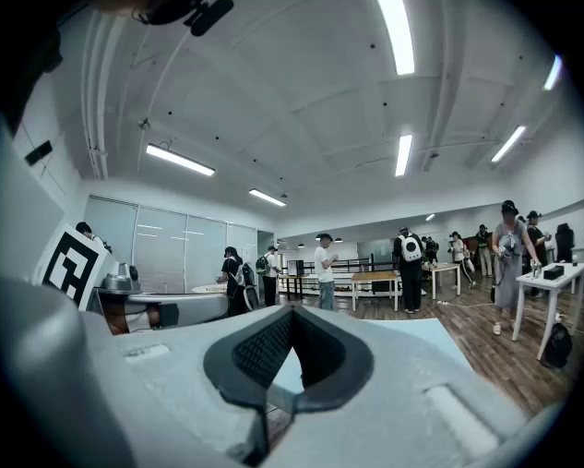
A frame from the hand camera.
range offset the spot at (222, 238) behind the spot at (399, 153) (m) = 1.69
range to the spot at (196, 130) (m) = 2.02
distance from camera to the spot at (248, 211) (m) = 4.26
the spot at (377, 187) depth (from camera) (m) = 3.59
